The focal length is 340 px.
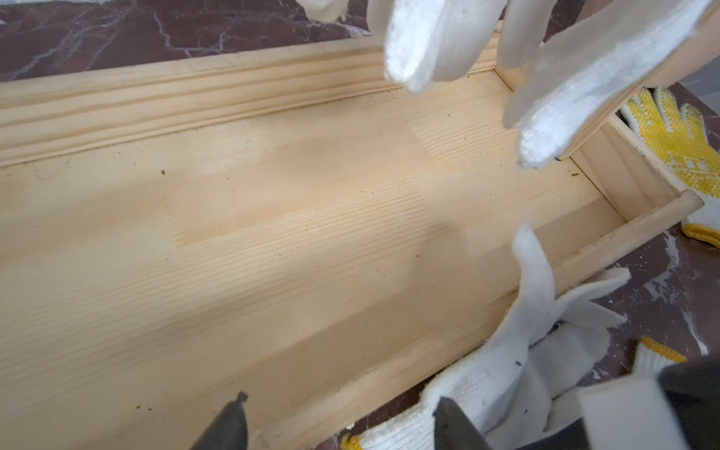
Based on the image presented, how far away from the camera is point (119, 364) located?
172 millimetres

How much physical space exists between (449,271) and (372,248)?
6.0 cm

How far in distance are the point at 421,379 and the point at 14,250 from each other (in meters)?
0.241

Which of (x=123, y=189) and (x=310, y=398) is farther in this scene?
(x=123, y=189)

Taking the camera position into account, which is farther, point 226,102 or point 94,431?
point 226,102

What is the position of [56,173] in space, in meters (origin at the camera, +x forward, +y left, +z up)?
(0.213, 0.204, 0.033)

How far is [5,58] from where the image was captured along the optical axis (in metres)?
0.252

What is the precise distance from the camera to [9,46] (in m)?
0.258

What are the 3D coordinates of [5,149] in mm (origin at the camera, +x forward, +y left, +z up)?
(198, 225, 45)

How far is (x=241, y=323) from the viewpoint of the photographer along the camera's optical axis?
0.650 ft

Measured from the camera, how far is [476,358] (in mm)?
181

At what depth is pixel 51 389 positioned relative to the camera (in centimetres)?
16.0

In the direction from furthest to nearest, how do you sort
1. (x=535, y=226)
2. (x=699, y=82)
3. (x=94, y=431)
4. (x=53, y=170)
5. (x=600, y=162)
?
1. (x=699, y=82)
2. (x=600, y=162)
3. (x=535, y=226)
4. (x=53, y=170)
5. (x=94, y=431)

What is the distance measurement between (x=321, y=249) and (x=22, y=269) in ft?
0.576

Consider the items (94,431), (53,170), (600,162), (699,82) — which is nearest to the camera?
(94,431)

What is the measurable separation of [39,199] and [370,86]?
26.7cm

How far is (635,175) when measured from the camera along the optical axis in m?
0.314

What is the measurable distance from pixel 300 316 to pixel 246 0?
335 mm

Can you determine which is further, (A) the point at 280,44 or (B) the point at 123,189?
(A) the point at 280,44

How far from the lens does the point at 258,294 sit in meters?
0.209

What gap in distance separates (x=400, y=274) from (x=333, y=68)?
0.552 ft

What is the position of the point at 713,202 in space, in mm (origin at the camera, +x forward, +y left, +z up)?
(370, -363, 22)

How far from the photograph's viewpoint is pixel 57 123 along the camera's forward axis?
0.668 feet
